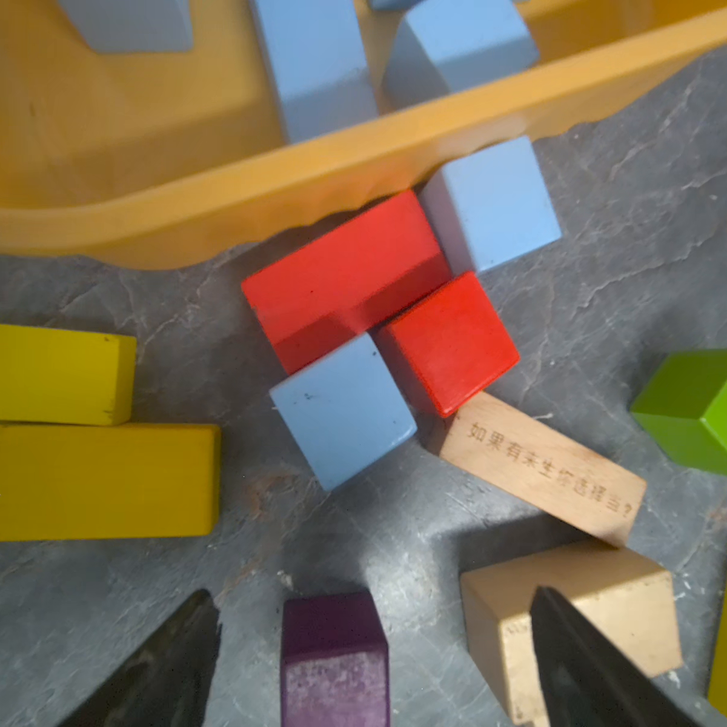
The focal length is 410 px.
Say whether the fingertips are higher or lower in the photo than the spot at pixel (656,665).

higher

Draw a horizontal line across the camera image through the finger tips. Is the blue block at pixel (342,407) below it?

no

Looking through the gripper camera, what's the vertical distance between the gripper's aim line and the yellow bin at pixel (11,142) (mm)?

up 89

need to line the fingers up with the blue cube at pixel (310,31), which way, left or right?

left

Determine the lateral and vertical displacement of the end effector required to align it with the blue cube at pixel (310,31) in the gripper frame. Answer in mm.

left 18; up 116

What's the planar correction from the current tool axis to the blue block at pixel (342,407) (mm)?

left 8; up 31

